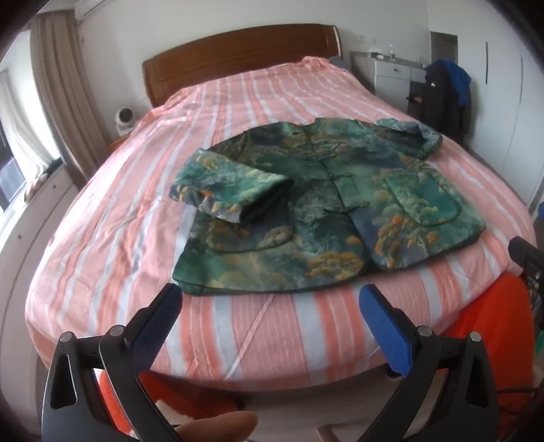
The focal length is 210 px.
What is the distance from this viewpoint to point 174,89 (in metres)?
1.618

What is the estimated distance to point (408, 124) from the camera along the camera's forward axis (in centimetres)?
51.1

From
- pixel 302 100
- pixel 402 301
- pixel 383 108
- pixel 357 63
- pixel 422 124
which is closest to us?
pixel 402 301

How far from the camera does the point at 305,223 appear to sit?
1.095 ft

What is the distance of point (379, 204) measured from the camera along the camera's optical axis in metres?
0.340

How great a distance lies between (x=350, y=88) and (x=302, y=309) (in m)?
1.595

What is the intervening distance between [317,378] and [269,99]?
1.318 meters

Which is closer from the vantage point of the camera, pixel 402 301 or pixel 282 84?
pixel 402 301

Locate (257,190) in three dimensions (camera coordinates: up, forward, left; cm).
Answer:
(5.2, 36.5, 2.5)

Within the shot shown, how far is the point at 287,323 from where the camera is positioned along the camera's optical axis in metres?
0.252

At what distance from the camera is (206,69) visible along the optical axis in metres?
1.543

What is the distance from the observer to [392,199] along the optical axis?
34.3cm

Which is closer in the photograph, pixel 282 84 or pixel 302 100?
pixel 302 100

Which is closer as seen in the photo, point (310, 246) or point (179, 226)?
point (310, 246)

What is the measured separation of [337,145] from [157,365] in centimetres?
62.8

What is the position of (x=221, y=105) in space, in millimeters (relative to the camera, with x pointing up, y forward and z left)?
(737, 1181, 320)

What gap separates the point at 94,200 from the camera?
579mm

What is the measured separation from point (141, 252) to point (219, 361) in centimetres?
26.3

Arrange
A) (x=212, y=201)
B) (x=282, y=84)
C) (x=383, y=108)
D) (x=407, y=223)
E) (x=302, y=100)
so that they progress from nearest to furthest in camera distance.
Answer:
(x=407, y=223) → (x=212, y=201) → (x=383, y=108) → (x=302, y=100) → (x=282, y=84)

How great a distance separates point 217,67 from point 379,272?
2.081m

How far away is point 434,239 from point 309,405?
0.721 metres

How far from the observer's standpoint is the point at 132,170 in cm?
65.5

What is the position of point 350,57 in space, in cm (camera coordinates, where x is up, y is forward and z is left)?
(185.4, 173.9, -88.1)
